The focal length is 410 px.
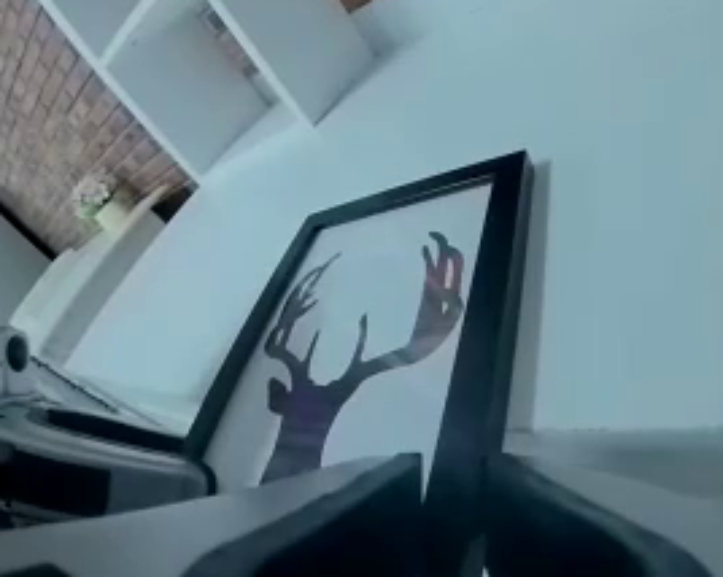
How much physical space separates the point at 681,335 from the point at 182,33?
821 millimetres

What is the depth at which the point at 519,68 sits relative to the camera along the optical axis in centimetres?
28.1

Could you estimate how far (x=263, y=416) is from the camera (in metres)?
0.17

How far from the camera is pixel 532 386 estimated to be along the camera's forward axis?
0.13 m

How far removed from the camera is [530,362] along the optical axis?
0.13 m

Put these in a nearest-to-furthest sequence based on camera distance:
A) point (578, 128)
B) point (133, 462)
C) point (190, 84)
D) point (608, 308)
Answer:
point (608, 308)
point (133, 462)
point (578, 128)
point (190, 84)

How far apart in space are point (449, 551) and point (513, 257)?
103 millimetres

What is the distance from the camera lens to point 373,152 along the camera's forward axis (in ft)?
1.09

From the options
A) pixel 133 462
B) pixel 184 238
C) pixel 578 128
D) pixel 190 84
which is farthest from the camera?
pixel 190 84

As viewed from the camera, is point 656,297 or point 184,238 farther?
point 184,238

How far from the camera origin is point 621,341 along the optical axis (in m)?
0.12

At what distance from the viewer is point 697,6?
0.20 m

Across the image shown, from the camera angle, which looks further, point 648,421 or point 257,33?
point 257,33

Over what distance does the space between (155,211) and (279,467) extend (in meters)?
1.24

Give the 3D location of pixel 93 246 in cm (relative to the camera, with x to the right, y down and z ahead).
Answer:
(-91.7, -12.7, 132.3)

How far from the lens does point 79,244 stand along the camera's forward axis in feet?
4.93

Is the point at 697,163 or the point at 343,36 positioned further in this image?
the point at 343,36

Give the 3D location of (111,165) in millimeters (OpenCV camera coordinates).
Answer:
(-849, -390, 1288)

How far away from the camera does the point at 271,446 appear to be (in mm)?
160

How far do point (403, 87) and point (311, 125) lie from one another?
0.462ft

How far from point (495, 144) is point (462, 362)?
0.16 meters

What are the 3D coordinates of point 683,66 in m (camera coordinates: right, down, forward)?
(0.184, -0.132, 0.170)

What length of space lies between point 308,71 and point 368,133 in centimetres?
20.3
